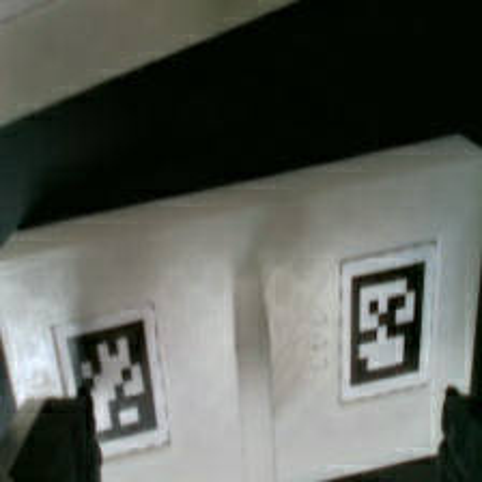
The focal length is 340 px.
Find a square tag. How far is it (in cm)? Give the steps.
Pixel: (388, 298)
Opposite edges: (341, 322), (431, 322)
Size in the image = 431 - 341 = 90 px
True size ≈ 2.5 cm
Depth = focal length * true size / size in the image = 340 * 2.5 / 90 = 9.4 cm
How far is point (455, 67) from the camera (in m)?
0.091
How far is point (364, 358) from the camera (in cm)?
9.4
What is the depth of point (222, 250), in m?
0.086
